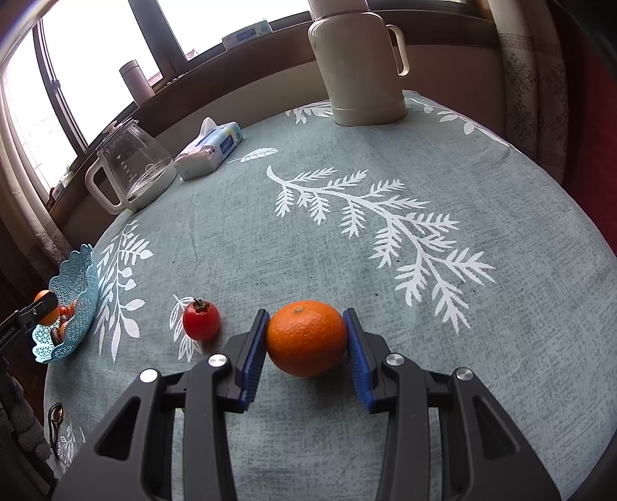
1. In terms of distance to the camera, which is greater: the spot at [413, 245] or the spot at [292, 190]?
spot at [292, 190]
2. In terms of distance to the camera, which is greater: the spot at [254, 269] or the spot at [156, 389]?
spot at [254, 269]
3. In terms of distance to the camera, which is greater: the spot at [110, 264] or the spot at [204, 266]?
spot at [110, 264]
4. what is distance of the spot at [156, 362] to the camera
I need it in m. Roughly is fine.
0.15
